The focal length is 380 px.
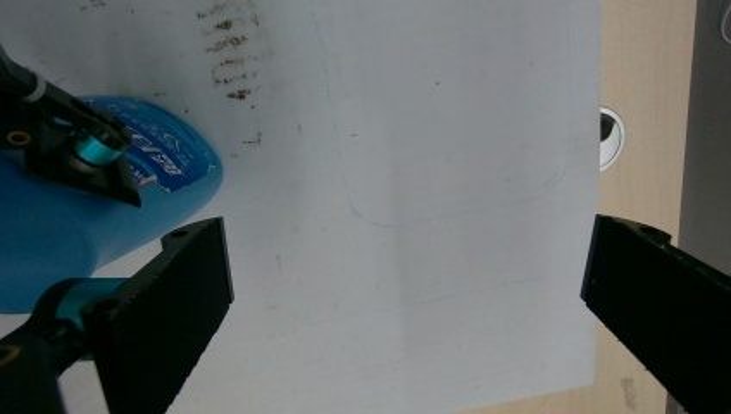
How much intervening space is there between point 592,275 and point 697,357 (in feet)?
0.102

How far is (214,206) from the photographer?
0.931ft

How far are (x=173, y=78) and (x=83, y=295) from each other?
9.09 inches

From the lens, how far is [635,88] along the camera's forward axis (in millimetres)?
311

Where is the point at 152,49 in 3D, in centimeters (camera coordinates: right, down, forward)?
(-14.4, -10.7, 25.3)

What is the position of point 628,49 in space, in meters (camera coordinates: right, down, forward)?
(0.214, -0.128, 0.302)

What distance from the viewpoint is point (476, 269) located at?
0.316 metres

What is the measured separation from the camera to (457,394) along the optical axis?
1.138 ft

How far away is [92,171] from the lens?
12.9 centimetres

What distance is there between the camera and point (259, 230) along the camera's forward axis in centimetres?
29.2

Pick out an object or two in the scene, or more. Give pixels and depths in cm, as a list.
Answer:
- bottle (52,240): 12.0 cm

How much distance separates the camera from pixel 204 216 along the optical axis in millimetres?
285

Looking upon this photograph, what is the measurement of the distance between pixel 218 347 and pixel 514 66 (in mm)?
326

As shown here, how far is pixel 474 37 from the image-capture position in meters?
0.268

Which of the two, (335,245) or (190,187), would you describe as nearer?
(190,187)

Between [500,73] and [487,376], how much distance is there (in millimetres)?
265

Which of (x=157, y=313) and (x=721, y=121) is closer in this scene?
(x=157, y=313)
